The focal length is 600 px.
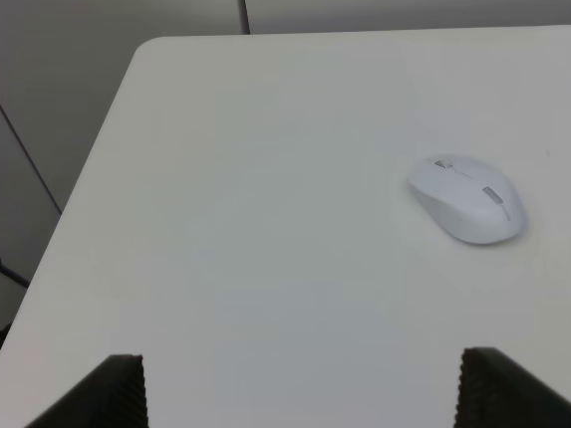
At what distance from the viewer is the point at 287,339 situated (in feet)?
1.354

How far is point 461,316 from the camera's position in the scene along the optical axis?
415 millimetres

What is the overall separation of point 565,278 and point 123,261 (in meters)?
0.325

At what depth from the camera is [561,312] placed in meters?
0.412

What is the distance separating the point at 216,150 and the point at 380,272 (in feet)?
0.627

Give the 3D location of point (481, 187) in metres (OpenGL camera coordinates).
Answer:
(0.146, 0.020, -0.453)

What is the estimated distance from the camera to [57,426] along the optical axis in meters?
0.091

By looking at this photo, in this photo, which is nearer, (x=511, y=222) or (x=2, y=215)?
(x=511, y=222)

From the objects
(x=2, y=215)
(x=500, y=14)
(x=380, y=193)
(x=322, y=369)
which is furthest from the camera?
(x=2, y=215)

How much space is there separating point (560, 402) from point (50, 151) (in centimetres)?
86.7

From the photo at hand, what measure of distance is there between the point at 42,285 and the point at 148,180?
0.405 ft

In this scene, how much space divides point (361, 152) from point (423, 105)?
8.5 centimetres

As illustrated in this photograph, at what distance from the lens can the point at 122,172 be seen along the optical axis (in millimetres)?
531

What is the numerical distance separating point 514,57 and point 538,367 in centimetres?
33.5

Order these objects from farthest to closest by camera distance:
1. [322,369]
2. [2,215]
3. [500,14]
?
[2,215], [500,14], [322,369]

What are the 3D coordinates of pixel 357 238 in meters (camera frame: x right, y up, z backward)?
(0.056, -0.019, -0.467)

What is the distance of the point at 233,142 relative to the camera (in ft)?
1.793

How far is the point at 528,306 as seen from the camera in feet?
1.368

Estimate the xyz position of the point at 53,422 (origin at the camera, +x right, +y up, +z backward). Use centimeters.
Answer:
(-3.5, -3.2, -9.2)

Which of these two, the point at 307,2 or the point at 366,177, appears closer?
the point at 366,177

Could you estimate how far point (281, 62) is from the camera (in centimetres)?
62.0

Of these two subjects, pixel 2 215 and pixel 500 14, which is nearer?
pixel 500 14

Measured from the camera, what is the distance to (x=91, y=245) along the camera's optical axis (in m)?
0.480
